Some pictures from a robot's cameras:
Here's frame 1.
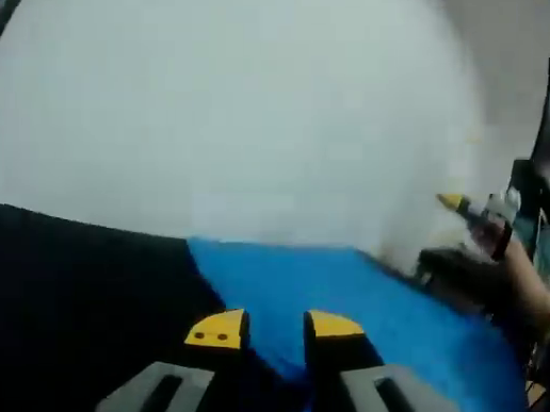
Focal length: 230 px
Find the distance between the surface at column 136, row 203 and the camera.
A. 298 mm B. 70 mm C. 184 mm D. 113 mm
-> A
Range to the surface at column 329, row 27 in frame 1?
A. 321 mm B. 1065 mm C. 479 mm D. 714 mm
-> A
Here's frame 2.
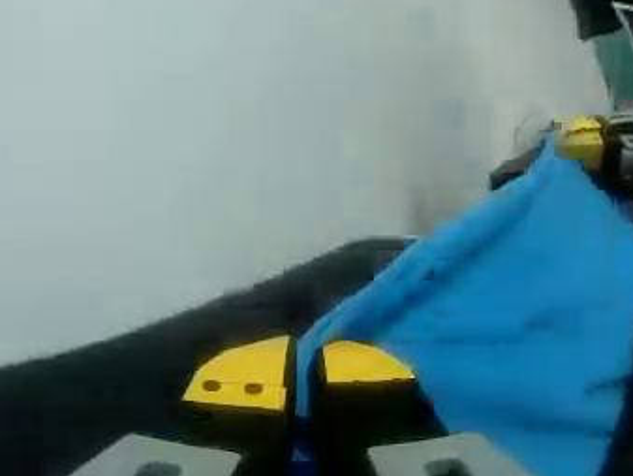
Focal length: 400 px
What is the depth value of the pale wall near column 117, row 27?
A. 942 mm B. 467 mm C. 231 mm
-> B
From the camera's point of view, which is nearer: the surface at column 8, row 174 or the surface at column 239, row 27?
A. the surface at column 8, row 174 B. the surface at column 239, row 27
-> A
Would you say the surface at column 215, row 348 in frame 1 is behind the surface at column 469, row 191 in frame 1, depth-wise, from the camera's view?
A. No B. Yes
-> A
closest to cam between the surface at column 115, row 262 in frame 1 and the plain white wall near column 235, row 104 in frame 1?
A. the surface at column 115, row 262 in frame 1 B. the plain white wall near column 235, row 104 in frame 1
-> A
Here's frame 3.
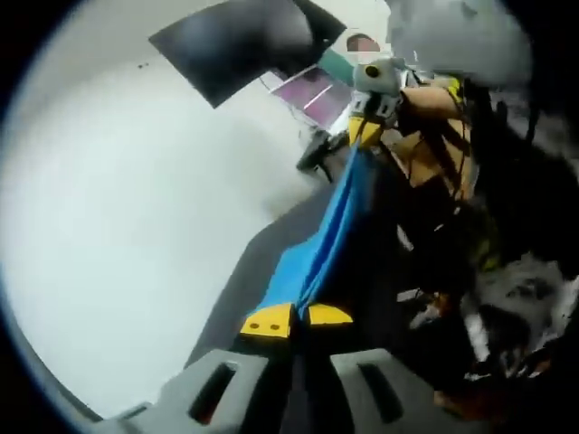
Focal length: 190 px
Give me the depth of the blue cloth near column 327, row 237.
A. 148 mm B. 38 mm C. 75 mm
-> A
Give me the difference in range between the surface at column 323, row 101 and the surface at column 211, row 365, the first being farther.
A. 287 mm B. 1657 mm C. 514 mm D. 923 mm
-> C
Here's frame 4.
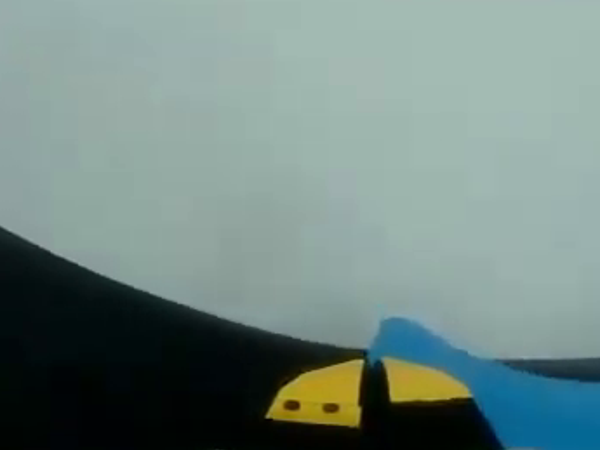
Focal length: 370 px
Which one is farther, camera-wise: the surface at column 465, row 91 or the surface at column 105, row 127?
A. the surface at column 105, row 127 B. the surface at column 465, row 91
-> A
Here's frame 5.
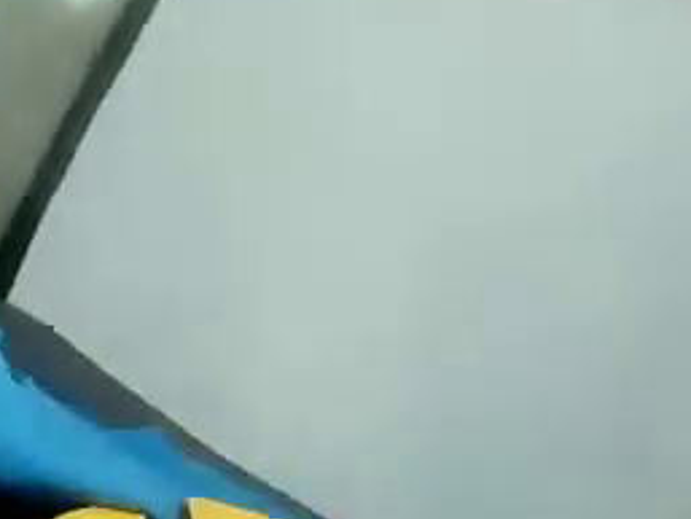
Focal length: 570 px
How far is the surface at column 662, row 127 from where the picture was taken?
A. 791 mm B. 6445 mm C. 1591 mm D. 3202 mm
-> A
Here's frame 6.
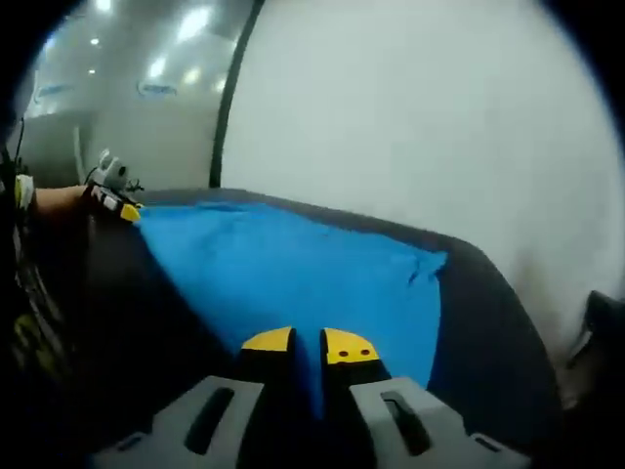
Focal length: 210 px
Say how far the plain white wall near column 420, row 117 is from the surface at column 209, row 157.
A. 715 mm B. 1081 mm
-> B
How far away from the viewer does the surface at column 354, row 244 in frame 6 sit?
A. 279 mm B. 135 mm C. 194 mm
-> A
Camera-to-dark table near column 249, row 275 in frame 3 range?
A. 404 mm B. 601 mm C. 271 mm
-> B
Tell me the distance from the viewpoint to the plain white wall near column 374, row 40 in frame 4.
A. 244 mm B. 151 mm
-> B
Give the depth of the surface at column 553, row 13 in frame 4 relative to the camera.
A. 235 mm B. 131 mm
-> B
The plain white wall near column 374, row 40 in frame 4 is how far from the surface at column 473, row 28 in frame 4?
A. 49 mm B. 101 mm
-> A
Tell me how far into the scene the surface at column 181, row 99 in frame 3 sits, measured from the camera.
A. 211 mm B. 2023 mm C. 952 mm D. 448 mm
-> C
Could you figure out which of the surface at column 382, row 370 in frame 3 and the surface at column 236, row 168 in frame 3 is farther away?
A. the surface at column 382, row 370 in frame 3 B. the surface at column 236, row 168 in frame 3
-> B
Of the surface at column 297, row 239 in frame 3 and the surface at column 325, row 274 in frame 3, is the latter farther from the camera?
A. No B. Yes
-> A
